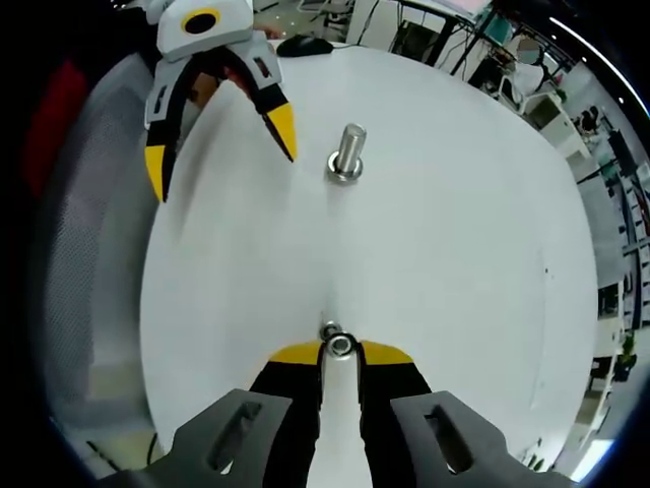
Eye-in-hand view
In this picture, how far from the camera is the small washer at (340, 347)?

Its depth is about 12.7 centimetres.

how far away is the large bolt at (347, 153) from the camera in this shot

The depth is 17.7 centimetres.

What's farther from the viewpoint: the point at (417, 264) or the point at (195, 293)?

The point at (417, 264) is the more distant one.

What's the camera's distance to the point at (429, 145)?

25.4 centimetres.

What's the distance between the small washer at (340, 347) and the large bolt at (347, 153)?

It comes to 15.5 centimetres.

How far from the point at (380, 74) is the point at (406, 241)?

32.0 centimetres or so.

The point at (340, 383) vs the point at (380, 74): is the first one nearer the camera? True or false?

True.

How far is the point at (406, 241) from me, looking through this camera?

I'd estimate 21.2 centimetres.

